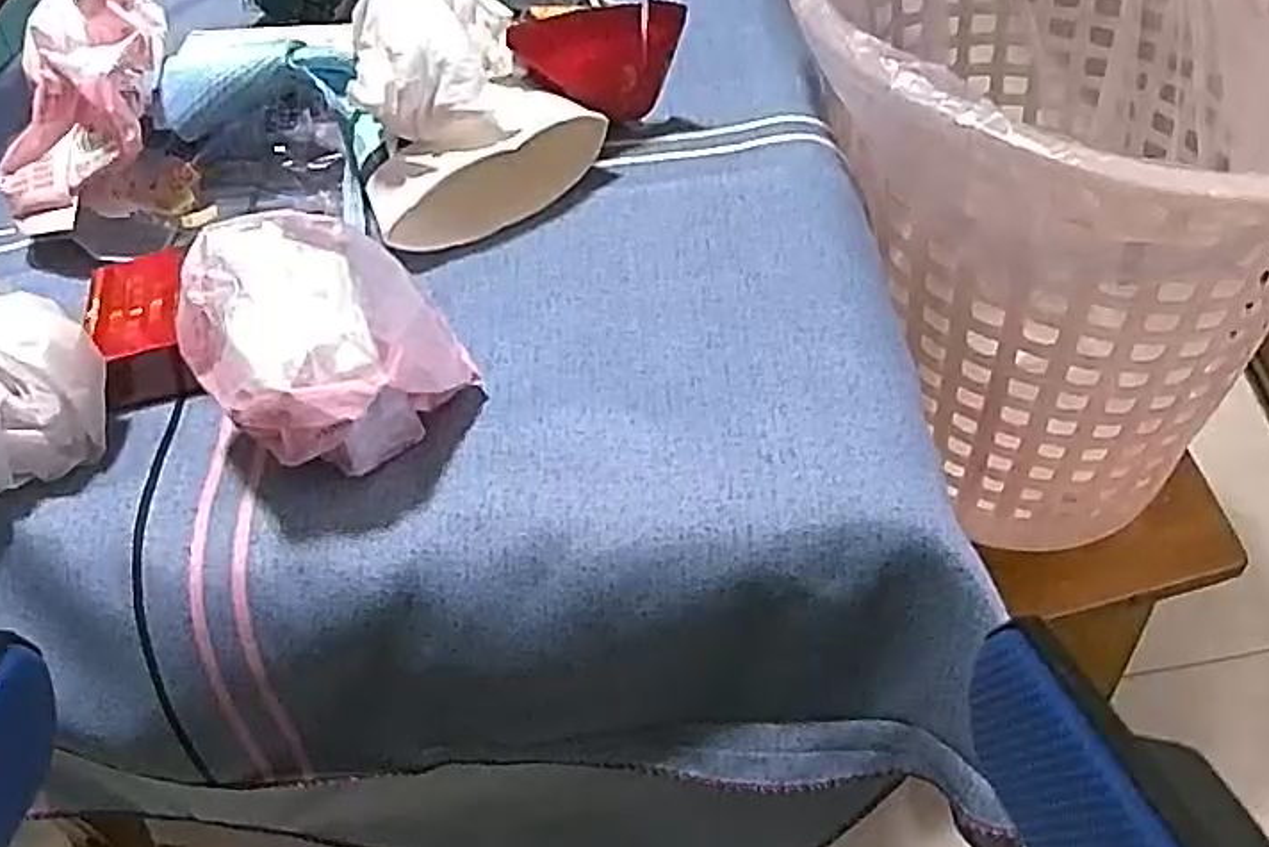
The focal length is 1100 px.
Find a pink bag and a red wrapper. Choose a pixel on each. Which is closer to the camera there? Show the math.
Pink bag: pixel (314, 336), depth ≈ 29.3 cm
Red wrapper: pixel (599, 50), depth ≈ 41.0 cm
Compare the depths: 29.3 < 41.0
Closer to the camera: pink bag
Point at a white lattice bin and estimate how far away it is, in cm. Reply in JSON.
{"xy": [1089, 211], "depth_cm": 33.3}
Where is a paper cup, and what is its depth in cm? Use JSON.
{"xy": [492, 184], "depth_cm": 39.6}
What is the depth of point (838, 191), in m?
0.40
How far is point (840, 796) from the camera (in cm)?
33.2
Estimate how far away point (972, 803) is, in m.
0.29
